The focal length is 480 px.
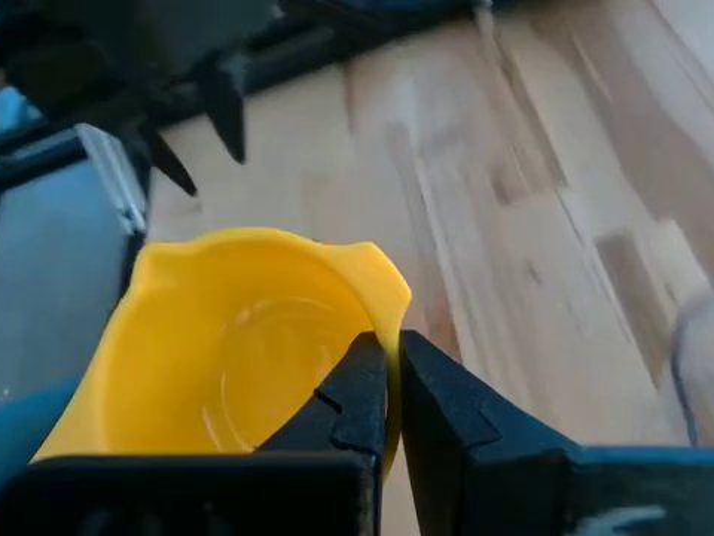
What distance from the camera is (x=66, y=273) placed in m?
1.62

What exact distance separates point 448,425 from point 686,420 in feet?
0.73

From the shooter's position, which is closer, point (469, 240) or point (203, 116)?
point (469, 240)

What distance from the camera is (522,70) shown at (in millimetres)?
351

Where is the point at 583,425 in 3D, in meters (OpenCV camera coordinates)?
(0.113, 0.078, 0.241)

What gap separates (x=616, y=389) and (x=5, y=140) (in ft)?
1.97

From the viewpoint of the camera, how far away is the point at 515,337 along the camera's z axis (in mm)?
270

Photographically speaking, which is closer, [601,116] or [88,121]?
[88,121]

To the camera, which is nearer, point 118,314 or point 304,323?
point 118,314

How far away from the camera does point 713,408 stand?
8.96 inches

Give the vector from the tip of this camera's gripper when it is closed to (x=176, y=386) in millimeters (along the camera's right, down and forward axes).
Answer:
(-55, 12, 14)

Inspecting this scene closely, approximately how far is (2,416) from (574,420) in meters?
0.77

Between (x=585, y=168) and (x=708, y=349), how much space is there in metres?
0.12

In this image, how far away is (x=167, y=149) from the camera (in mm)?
207

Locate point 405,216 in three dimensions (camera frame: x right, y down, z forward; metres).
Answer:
(0.032, -0.035, 0.327)

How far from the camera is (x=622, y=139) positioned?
0.993 ft

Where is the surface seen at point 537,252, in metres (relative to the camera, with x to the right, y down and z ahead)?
(0.107, -0.009, 0.288)

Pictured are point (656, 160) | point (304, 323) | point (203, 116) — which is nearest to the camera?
point (304, 323)

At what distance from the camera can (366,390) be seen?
75 millimetres

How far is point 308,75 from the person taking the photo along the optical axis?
422 millimetres

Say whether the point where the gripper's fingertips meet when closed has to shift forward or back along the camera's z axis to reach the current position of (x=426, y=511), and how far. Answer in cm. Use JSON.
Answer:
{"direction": "back", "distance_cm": 3.1}

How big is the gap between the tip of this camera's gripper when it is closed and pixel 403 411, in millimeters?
21

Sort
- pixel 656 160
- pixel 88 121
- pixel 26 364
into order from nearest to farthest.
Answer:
pixel 88 121, pixel 656 160, pixel 26 364

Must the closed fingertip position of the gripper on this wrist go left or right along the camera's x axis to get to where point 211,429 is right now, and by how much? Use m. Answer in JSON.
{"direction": "left", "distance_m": 0.047}

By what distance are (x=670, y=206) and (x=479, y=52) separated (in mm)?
182

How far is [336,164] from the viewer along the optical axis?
367 mm

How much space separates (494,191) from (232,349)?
0.23 meters
